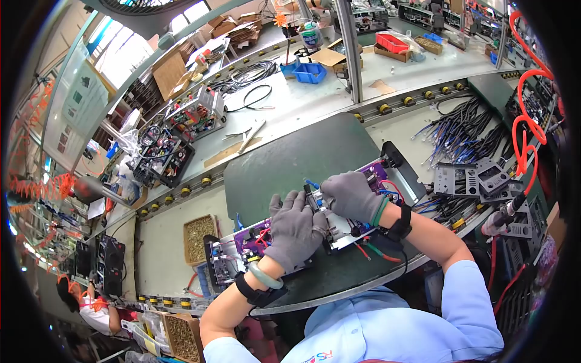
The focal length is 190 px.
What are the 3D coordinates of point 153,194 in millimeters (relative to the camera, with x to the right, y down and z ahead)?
(-806, 108, 897)

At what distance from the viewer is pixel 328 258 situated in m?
0.465

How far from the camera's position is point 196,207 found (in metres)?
0.830

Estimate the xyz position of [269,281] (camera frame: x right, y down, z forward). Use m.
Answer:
(-0.031, 0.175, 0.273)

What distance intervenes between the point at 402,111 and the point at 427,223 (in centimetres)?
63.3

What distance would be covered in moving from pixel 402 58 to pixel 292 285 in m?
1.203

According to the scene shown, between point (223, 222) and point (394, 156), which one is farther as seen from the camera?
point (223, 222)

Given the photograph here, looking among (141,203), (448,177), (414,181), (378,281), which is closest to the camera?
(414,181)

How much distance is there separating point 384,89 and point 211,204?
3.130 ft

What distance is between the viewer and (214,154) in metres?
0.848

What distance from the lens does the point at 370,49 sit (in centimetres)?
87.6

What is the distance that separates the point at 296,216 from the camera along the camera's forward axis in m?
0.329

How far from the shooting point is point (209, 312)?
0.256 metres

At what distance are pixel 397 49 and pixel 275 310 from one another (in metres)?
1.302

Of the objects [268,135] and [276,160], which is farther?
[268,135]

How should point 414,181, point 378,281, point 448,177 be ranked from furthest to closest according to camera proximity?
point 448,177, point 378,281, point 414,181

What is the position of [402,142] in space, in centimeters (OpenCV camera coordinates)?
(46.8, -14.1, 64.6)

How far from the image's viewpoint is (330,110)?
0.732 meters

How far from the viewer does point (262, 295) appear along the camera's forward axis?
0.913ft

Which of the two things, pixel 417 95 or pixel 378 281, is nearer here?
pixel 378 281

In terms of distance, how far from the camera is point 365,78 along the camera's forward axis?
0.747 metres

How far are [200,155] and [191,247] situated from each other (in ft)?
1.519

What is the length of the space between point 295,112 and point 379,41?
2.453 ft
